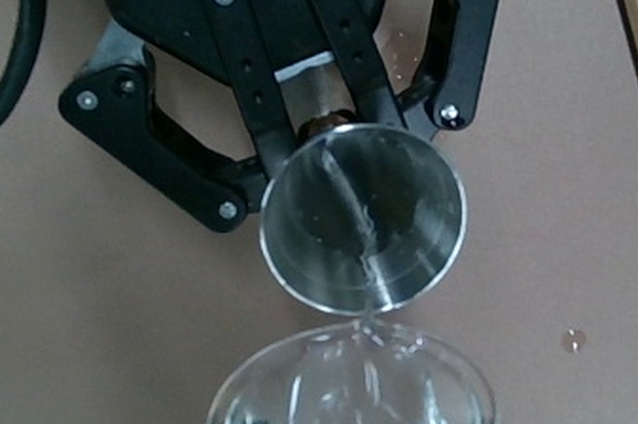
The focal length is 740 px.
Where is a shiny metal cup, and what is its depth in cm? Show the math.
Position in the image: (362, 231)
Edges: (262, 220), (464, 220)
Size in the image = 464 - 262 = 202 px
True size ~ 4.3 cm
Distance from the camera = focal length * true size / size in the image = 740 * 4.3 / 202 = 15.8 cm
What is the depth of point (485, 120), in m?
0.293
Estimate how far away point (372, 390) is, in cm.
15.1
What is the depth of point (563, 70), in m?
0.290
